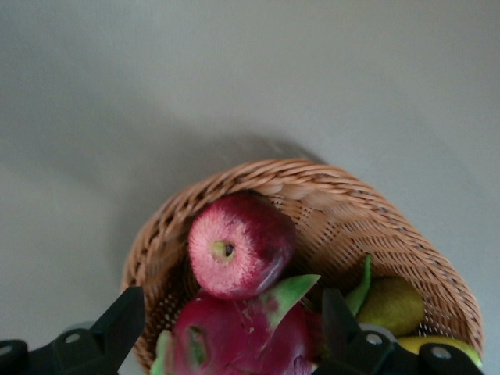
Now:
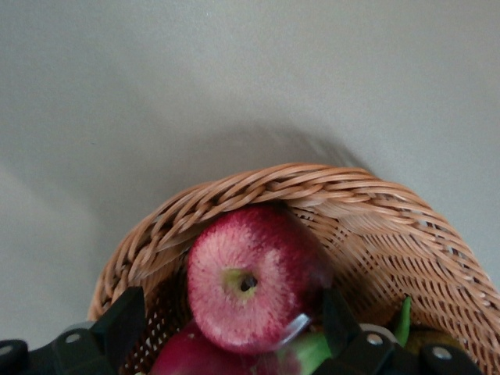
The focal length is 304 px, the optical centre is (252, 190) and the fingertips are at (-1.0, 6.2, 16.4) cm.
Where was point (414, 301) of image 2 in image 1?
[373, 256]
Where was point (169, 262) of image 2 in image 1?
[175, 252]
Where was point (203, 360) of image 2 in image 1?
[208, 311]
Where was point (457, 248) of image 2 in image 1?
[385, 206]
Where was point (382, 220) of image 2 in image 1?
[327, 194]
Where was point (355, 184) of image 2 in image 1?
[300, 170]
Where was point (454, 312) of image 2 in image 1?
[399, 258]
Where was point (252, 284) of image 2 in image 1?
[231, 250]
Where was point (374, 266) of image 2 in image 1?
[337, 233]
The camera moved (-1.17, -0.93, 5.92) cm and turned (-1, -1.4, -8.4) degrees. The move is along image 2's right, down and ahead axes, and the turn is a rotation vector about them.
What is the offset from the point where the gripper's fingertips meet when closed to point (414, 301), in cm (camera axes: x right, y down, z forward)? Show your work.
In image 1: (373, 256)
Lens distortion: small
Corrected for the turn = (373, 256) rotated by (1, 1.4, 8.4) degrees = (370, 269)
Parallax in x = 370 - 414 = -44 px
Pixels from centre = 370 - 252 = 118 px
Depth = (focal length * move right - pixels from centre * move ahead) / parallax = (304 * (-1.17) - 118 * 5.92) / (-44) = (-355.68 - 698.56) / (-44) = -1054.24 / (-44) = 24.0 cm
Right of the camera: about 12.9 cm
Down from the camera: about 8.9 cm
Offset = (right, down, depth) - fingertips = (12.9, 8.9, 24.0) - (-1.0, 6.2, 16.4) = (13.9, 2.7, 7.6) cm
Between the fingers? no
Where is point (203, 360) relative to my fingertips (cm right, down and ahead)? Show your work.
In image 1: (208, 311)
Lens distortion: small
Corrected for the turn = (208, 311) rotated by (1, 1.4, 8.4) degrees = (199, 297)
Parallax in y = 297 - 360 = -63 px
Pixels from centre = 297 - 190 = 107 px
Depth = (focal length * move down - pixels from centre * move ahead) / parallax = (304 * (-0.93) - 107 * 5.92) / (-63) = (-282.72 - 633.44) / (-63) = -916.16 / (-63) = 14.5 cm
Right of the camera = (x - centre x) * depth / focal length = (203 - 252) * 14.5 / 304 = -2.3 cm
Down from the camera = (y - centre y) * depth / focal length = (360 - 190) * 14.5 / 304 = 8.1 cm
Offset = (right, down, depth) - fingertips = (-2.3, 8.1, 14.5) - (-1.0, 6.2, 16.4) = (-1.3, 1.9, -1.9) cm
Between the fingers? maybe
